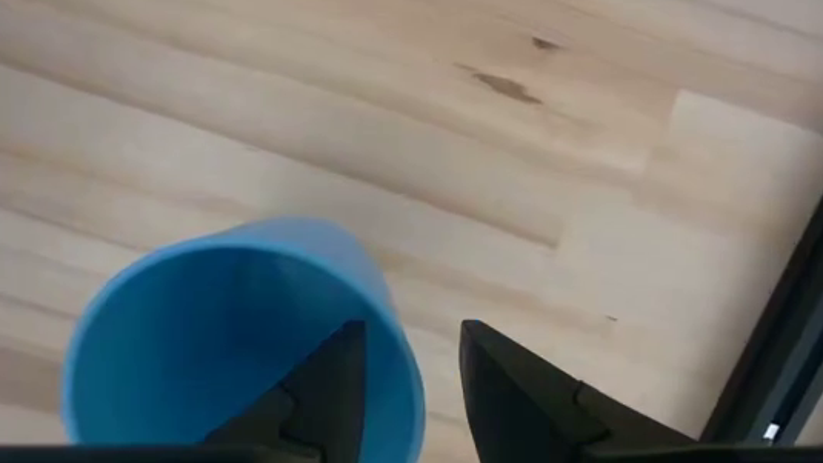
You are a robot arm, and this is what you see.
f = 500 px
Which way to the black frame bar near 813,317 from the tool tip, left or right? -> Right
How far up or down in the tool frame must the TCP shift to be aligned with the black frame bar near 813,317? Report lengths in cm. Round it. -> 4 centimetres down
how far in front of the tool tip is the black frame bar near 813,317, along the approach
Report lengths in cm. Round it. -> 9 centimetres
